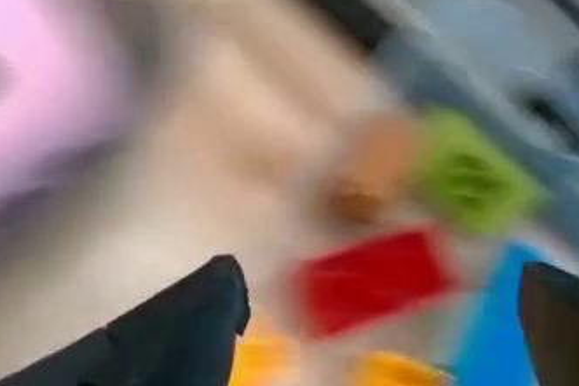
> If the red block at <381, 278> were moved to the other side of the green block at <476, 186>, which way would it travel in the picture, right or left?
Right.
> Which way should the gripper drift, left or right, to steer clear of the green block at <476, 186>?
Left.
